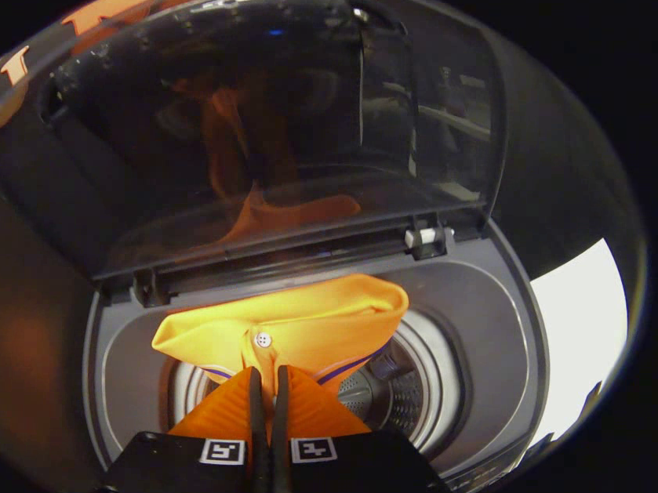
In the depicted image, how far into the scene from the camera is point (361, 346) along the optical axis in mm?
144

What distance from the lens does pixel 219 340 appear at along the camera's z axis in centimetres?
14.0

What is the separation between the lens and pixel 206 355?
0.445 feet

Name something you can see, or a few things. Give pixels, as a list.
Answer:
- orange shirt (301, 323)
- washer (489, 331)

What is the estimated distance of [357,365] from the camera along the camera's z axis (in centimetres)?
14.3

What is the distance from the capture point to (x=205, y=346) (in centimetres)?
13.8

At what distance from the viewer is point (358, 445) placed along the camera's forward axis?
0.202 feet
